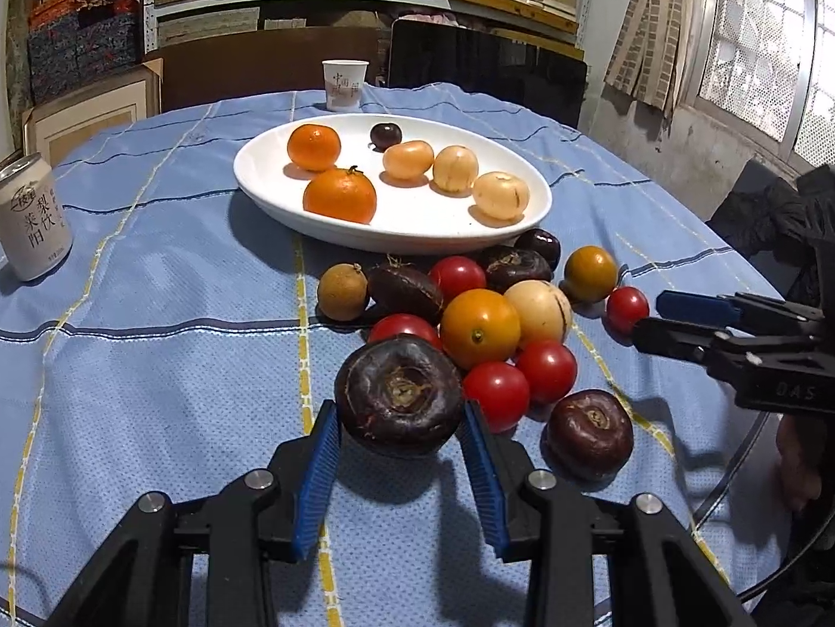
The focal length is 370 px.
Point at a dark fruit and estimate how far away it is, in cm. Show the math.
Location: (399, 399)
Endpoints: (339, 414), (461, 383)
Apparent span = √((461 − 339)² + (414 − 383)²) = 126 px
Physical span ≈ 4.0 cm
Depth = focal length × physical span / apparent span = 370 × 4.0 / 126 = 11.7 cm
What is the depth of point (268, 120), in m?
0.458
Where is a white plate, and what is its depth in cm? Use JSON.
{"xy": [419, 221], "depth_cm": 25.5}
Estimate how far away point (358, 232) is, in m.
0.188
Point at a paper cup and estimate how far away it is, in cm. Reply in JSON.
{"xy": [343, 73], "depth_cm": 46.1}
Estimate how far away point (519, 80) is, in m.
1.292
